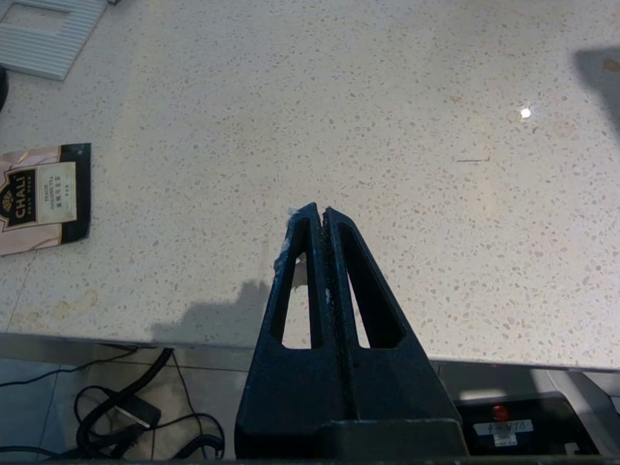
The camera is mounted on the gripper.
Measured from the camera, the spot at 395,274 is 31.3 cm away.
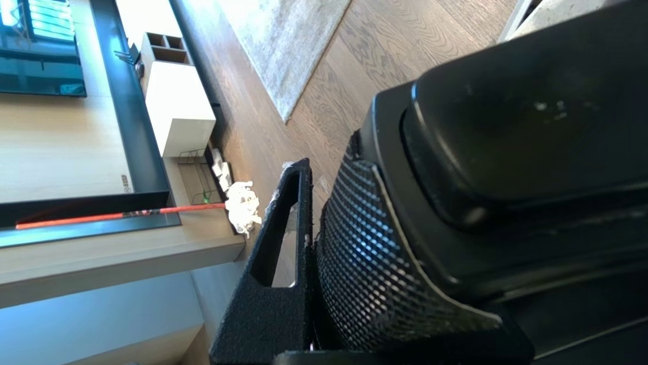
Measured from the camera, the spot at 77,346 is 268.9 cm away.
